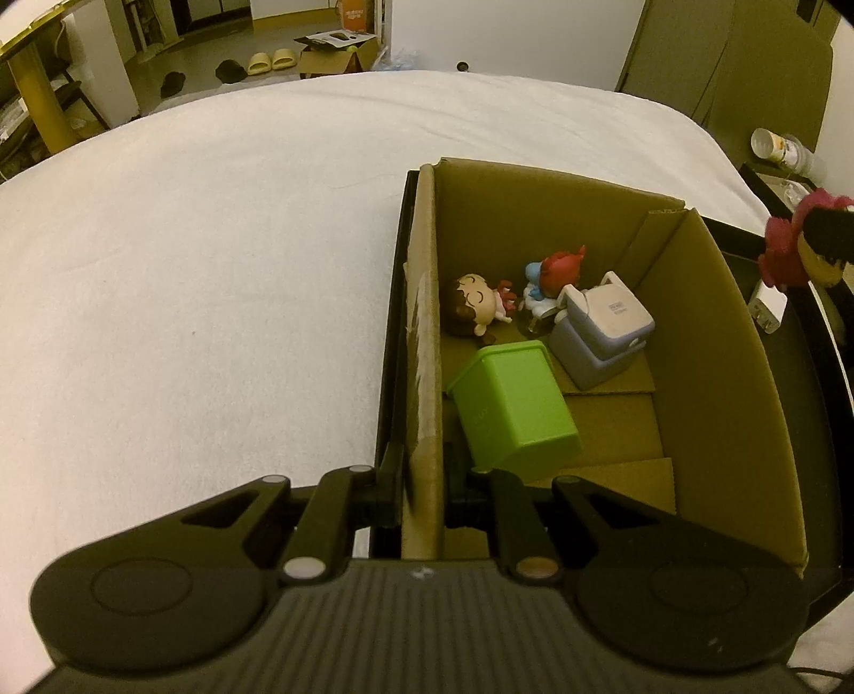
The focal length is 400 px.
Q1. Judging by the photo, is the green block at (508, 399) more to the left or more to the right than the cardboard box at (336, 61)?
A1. right

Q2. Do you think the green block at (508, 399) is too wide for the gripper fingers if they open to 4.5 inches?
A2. no

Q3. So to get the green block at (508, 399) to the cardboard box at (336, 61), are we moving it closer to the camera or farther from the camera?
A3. farther

